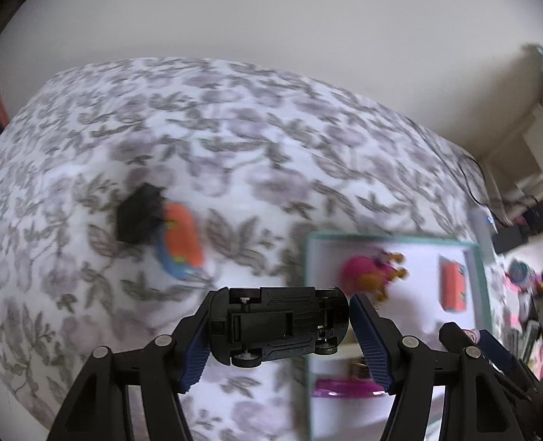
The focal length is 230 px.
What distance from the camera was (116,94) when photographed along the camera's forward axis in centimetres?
31.8

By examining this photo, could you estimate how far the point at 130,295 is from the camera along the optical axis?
191 millimetres

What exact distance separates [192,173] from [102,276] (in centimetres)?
15.7

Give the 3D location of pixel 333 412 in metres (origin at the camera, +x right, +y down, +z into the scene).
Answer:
(0.059, 0.189, 0.165)

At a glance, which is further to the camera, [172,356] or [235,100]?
[235,100]

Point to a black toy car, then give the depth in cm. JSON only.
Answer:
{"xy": [278, 326], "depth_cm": 9.0}

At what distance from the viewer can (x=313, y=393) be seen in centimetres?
16.8

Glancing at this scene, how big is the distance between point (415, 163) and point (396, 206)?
124 mm

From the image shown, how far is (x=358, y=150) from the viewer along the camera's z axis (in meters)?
0.323

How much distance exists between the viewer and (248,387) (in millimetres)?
172

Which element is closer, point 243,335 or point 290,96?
point 243,335

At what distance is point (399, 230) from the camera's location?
0.898 feet

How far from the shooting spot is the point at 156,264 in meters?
0.210

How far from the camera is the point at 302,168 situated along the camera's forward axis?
0.943ft

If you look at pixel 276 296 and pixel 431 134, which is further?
pixel 431 134

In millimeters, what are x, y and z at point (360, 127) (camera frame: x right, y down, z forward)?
(150, -161, 353)

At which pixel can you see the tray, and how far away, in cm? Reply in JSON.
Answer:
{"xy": [394, 239], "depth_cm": 23.5}

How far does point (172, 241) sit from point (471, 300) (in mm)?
411
